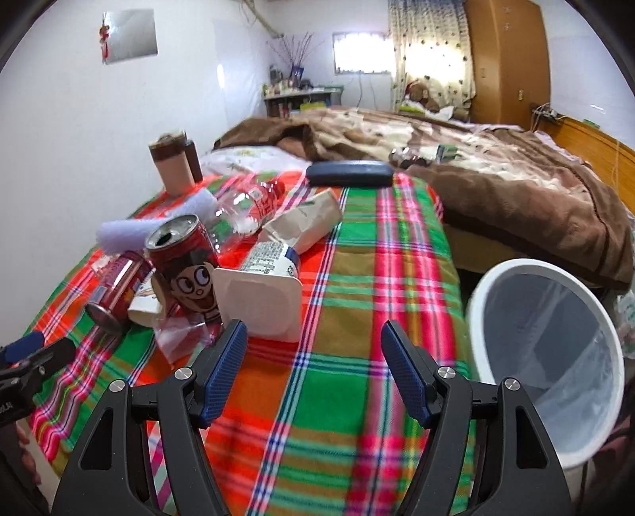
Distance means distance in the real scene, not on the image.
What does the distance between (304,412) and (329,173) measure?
34.2cm

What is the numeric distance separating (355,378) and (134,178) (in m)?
1.414

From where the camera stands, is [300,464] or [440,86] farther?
[440,86]

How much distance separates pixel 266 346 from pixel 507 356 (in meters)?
0.323

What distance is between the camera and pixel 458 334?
0.513ft

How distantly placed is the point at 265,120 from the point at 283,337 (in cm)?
96.8

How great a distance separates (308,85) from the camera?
6.551 ft

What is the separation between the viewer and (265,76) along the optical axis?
1.921 meters

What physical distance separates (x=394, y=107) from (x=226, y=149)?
6.651 ft

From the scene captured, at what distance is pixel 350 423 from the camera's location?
123 millimetres

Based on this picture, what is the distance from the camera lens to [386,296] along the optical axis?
197 millimetres

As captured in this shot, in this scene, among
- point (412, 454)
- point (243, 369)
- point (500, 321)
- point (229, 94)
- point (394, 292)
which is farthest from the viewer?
point (229, 94)

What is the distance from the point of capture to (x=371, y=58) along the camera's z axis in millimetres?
1810

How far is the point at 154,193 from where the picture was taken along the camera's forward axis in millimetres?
1163

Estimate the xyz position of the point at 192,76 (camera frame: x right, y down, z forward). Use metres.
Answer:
(-0.800, -1.266, 1.140)

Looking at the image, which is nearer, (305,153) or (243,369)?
(243,369)

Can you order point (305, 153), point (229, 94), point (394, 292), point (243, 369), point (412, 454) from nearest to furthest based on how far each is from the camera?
1. point (412, 454)
2. point (243, 369)
3. point (394, 292)
4. point (305, 153)
5. point (229, 94)

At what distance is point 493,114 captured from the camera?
1302mm

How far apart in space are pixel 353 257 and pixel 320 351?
106 millimetres

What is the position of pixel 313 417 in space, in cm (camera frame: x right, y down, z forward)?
(0.2, 9.5, 12.9)

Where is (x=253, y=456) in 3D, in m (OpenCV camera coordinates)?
(-0.035, 0.115, 0.110)

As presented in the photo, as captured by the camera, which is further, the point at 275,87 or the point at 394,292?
the point at 275,87

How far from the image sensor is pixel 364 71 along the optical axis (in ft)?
6.345
